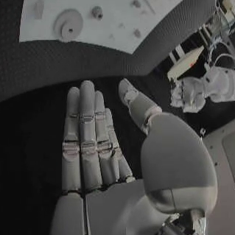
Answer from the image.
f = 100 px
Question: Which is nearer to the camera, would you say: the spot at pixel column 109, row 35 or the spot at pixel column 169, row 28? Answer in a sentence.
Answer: Between the spot at pixel column 109, row 35 and the spot at pixel column 169, row 28, the one closer to the camera is the spot at pixel column 109, row 35.

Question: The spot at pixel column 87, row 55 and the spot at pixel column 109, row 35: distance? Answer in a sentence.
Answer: Going straight from the spot at pixel column 87, row 55 to the spot at pixel column 109, row 35 covers 8.1 centimetres.

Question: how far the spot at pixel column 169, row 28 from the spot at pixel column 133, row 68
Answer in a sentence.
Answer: The straight-line distance between the spot at pixel column 169, row 28 and the spot at pixel column 133, row 68 is 26.6 centimetres.

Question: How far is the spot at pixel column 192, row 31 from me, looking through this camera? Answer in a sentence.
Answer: Measured from the camera, the spot at pixel column 192, row 31 is 43.0 centimetres away.

